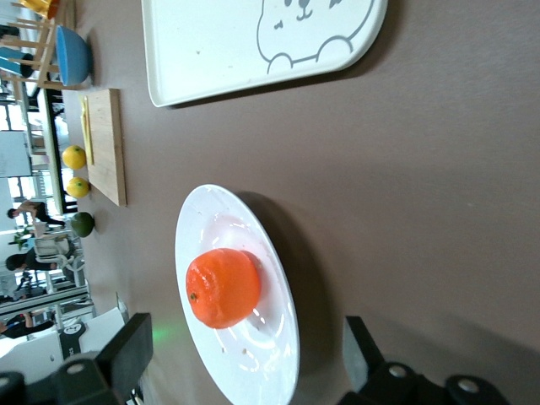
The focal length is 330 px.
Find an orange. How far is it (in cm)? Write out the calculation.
Location: (222, 278)
Endpoints: (211, 251), (235, 323)
Size in the image = √((235 - 211)² + (323 - 251)²) = 76 px
Real size ≈ 7.0 cm
Distance = focal length · real size / size in the image = 330 · 7.0 / 76 = 30.4 cm
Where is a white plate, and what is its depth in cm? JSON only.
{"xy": [250, 358], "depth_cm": 34.2}
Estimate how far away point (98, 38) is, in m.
0.705
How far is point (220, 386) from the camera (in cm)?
35.2
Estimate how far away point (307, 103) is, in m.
0.244
